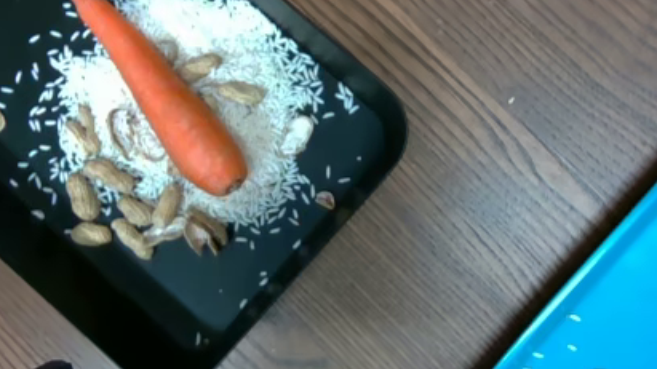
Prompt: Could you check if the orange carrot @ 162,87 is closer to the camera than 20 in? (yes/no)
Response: Yes

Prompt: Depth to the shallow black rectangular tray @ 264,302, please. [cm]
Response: 27.4 cm

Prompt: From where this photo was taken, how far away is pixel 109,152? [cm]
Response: 27.8 cm

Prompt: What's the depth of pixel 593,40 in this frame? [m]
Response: 0.257 m

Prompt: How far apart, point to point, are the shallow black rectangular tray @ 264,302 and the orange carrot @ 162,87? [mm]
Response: 121 mm

